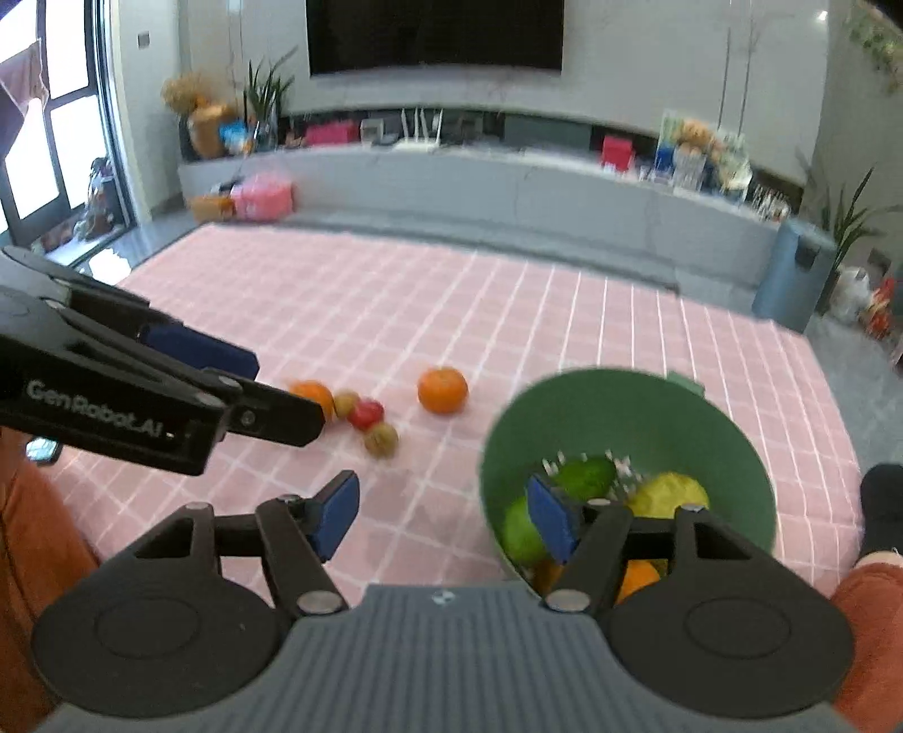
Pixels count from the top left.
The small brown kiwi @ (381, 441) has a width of 27mm.
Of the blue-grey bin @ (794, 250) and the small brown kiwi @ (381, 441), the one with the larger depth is the blue-grey bin.
